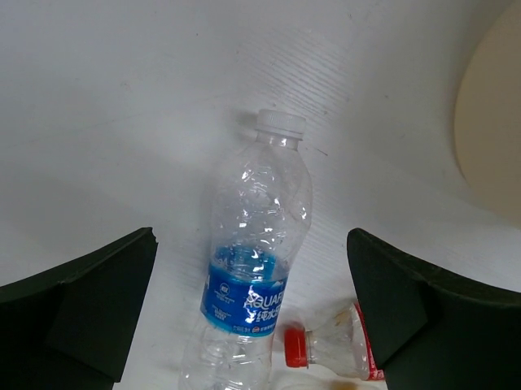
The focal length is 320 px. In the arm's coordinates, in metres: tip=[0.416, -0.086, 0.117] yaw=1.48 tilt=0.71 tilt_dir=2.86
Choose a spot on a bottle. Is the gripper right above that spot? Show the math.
Bottle: pixel (261, 211)
Spot straight below the gripper: (235, 195)
Offset right in the picture: about 0.020 m
Offset up in the picture: about -0.013 m
Picture right, in the arm's axes = (cos(yaw), sin(yaw)) = (cos(1.48), sin(1.48)) = (0.091, 0.996)
Picture up, in the arm's axes = (-sin(yaw), cos(yaw)) = (-0.996, 0.091)
Move = offset right * picture right + offset up * picture up = 0.020 * (0.091, 0.996) + (-0.013) * (-0.996, 0.091) = (0.015, 0.019) m
Goal = tip + move = (0.416, -0.086) + (0.015, 0.019) = (0.431, -0.067) m
Length of the move = sqrt(0.015^2 + 0.019^2) = 0.024 m
Lined up (within 0.02 m)? 0.024 >= 0.02, so no
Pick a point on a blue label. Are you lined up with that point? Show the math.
Blue label: pixel (242, 308)
Spot straight below the gripper: (235, 195)
Offset right in the picture: about 0.000 m
Offset up in the picture: about -0.063 m
Picture right, in the arm's axes = (cos(yaw), sin(yaw)) = (cos(1.48), sin(1.48)) = (0.091, 0.996)
Picture up, in the arm's axes = (-sin(yaw), cos(yaw)) = (-0.996, 0.091)
Move = offset right * picture right + offset up * picture up = 0.000 * (0.091, 0.996) + (-0.063) * (-0.996, 0.091) = (0.063, -0.006) m
Goal = tip + move = (0.416, -0.086) + (0.063, -0.006) = (0.479, -0.092) m
Length of the move = sqrt(0.063^2 + (-0.006)^2) = 0.063 m
Lined up (within 0.02 m)? 0.063 >= 0.02, so no
